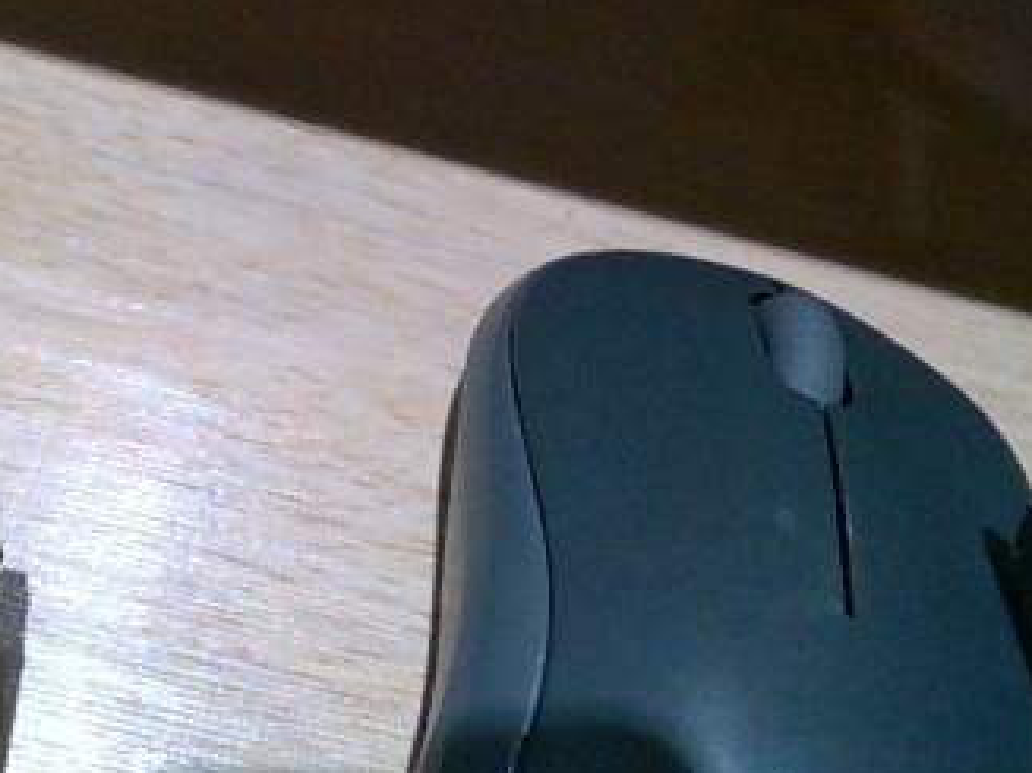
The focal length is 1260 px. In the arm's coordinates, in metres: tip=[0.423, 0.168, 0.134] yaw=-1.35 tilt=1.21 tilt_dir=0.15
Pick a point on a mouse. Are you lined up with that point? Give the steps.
Mouse: pixel (743, 651)
Going straight down, the gripper lands at: (486, 546)
Offset right in the picture ≈ 0.017 m
Offset up in the picture ≈ -0.010 m
Picture right, in the arm's axes = (cos(yaw), sin(yaw)) = (cos(-1.35), sin(-1.35)) = (0.219, -0.976)
Picture up, in the arm's axes = (-sin(yaw), cos(yaw)) = (0.976, 0.219)
Move = offset right × picture right + offset up × picture up = 0.017 × (0.219, -0.976) + (-0.010) × (0.976, 0.219) = (-0.006, -0.019) m
Target = tip + move = (0.423, 0.168) + (-0.006, -0.019) = (0.417, 0.149) m
Length of the move = √((-0.006)² + (-0.019)²) = 0.01992 m
Lined up (within 0.02 m)? 0.01992 < 0.02, so yes
